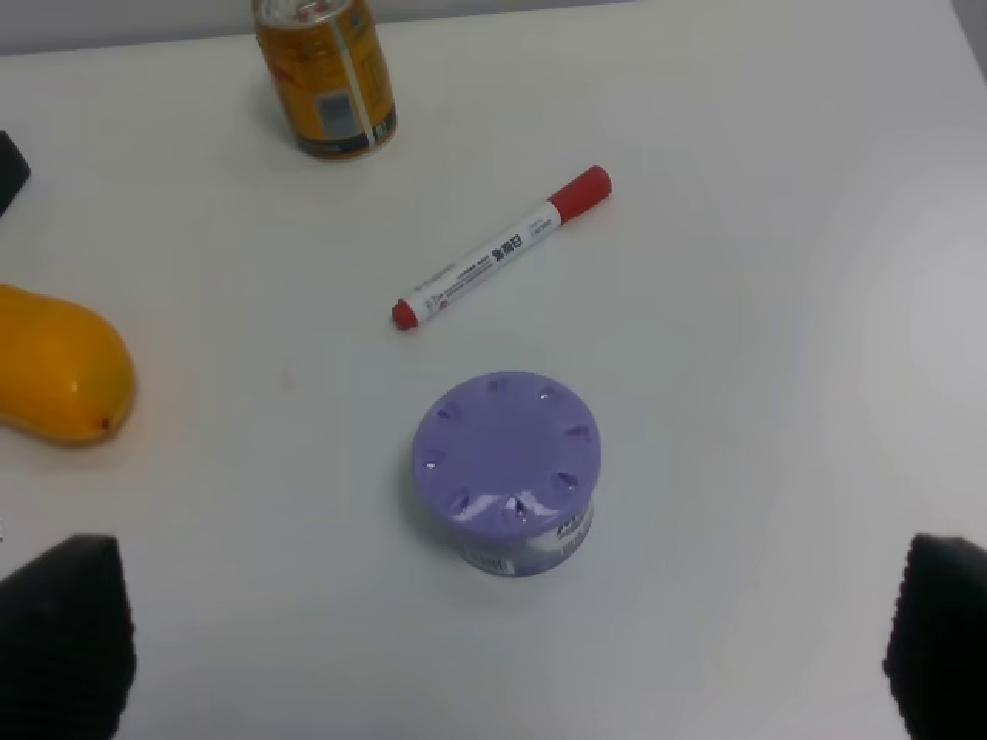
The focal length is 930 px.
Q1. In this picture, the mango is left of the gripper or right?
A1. left

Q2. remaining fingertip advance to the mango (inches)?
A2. 11.4

